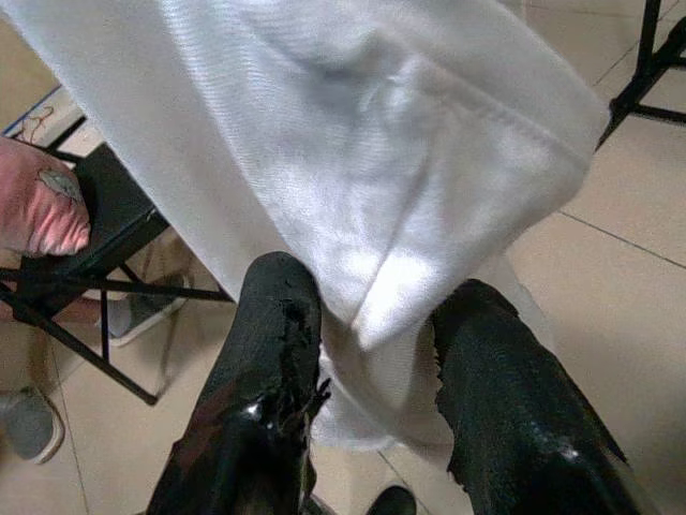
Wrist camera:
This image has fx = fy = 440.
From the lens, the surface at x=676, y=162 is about 78.9 cm away.
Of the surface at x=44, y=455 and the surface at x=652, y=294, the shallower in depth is the surface at x=652, y=294.
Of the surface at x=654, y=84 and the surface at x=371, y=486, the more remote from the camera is the surface at x=654, y=84.
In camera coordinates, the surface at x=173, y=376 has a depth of 101.0 cm.
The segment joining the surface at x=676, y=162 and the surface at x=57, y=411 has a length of 151.9 cm.
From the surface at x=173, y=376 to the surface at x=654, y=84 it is 121.3 cm.
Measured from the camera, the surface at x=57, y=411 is 112.7 cm away.
